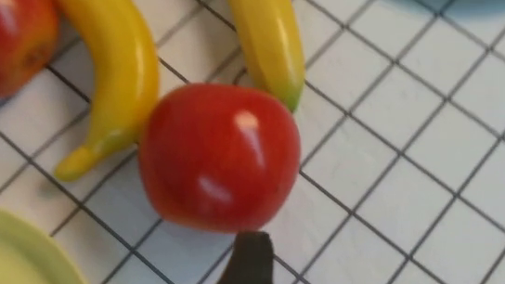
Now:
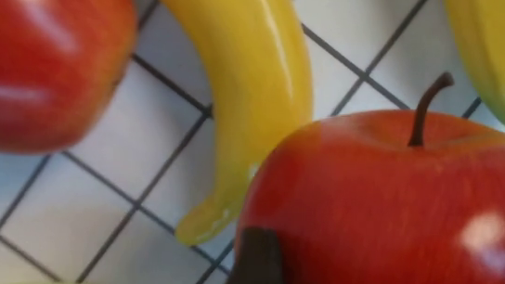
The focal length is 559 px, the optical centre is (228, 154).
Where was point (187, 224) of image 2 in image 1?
[63, 163]
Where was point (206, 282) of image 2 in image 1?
[72, 219]
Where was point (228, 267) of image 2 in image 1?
[90, 208]
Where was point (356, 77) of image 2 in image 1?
hidden
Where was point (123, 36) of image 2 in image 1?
[39, 23]
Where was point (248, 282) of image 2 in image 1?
on the gripper
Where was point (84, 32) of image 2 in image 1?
[16, 11]
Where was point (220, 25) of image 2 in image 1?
[99, 32]
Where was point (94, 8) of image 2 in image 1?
[25, 2]
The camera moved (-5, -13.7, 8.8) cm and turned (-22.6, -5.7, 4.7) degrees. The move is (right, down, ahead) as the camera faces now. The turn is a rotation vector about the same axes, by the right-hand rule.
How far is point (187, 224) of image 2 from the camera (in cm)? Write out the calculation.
In image 1: (63, 163)
Lens distortion: small
Without the rotation = (63, 163) rotated by (22.6, 5.7, -4.7) degrees = (105, -53)
Shift in y = -53 − 224 = -277 px
Pixels from centre = -53 − 154 = -207 px
Depth = (focal length × move down − pixels from centre × move ahead) ÷ shift = (559 × (-13.7) − (-207) × 8.8) ÷ (-277) = (-7658.3 − (-1821.6)) ÷ (-277) = -5836.7 ÷ (-277) = 21.1 cm
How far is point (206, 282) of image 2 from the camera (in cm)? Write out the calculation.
In image 1: (72, 219)
Lens distortion: small
Without the rotation = (72, 219) rotated by (22.6, 5.7, -4.7) degrees = (124, 6)
Shift in y = 6 − 282 = -276 px
Pixels from centre = 6 − 154 = -148 px
Depth = (focal length × move down − pixels from centre × move ahead) ÷ shift = (559 × (-13.7) − (-148) × 8.8) ÷ (-276) = (-7658.3 − (-1302.4)) ÷ (-276) = -6355.9 ÷ (-276) = 23.0 cm
